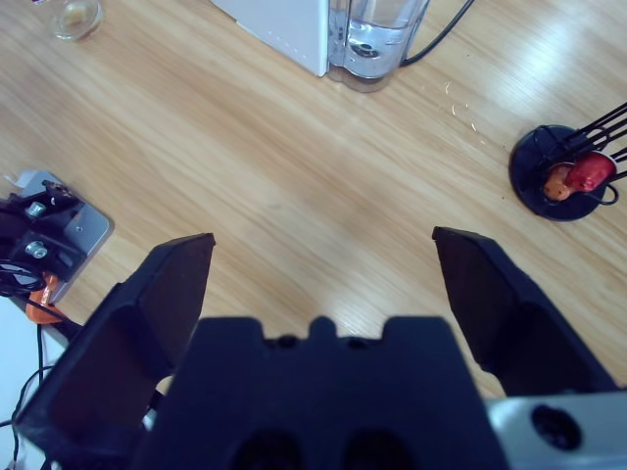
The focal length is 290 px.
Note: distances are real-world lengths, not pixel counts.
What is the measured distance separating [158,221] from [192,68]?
0.608 feet

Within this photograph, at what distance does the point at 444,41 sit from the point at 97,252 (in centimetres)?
46.5

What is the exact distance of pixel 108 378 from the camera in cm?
6.5

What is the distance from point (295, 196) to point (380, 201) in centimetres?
9.5

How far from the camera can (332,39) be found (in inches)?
11.32

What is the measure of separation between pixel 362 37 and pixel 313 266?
225 mm

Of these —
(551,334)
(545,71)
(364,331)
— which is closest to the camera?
(551,334)

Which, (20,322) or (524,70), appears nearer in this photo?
(20,322)

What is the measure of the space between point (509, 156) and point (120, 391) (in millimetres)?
394

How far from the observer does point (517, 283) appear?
76 mm

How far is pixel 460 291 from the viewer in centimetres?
10.0

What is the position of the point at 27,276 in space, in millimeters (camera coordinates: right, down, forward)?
(-288, 27, 278)

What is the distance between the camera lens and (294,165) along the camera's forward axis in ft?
1.070

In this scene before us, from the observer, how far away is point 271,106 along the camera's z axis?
33.4 cm

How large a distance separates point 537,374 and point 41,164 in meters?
0.470

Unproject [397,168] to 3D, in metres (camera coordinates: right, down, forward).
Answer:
(0.085, -0.090, 0.327)

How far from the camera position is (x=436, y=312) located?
0.312 metres

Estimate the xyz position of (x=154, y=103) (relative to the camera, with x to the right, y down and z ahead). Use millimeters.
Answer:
(-193, -168, 333)

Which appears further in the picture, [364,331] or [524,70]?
[524,70]

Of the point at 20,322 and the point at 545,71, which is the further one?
the point at 545,71

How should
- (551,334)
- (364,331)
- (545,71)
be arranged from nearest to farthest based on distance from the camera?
(551,334), (364,331), (545,71)

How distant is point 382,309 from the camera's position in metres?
0.310

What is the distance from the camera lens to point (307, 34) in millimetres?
285
